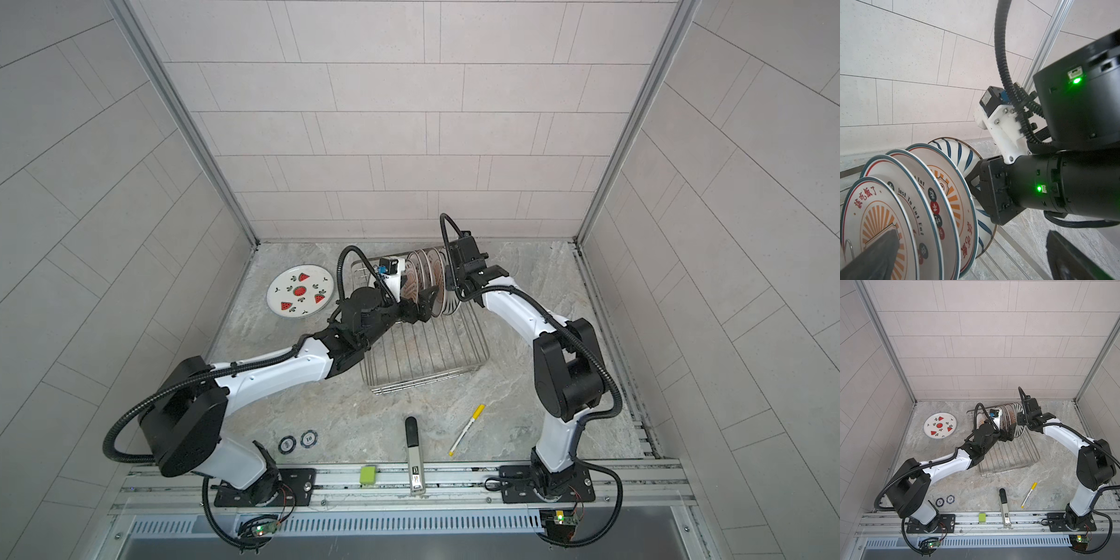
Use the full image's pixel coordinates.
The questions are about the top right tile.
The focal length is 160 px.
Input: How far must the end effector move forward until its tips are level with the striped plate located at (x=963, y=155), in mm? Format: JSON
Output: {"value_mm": 161}
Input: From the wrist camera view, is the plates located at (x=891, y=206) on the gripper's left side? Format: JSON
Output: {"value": true}
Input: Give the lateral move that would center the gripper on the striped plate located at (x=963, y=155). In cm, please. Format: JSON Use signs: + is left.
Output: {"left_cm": 1.1}
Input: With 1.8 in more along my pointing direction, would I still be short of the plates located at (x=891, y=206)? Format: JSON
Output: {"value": true}
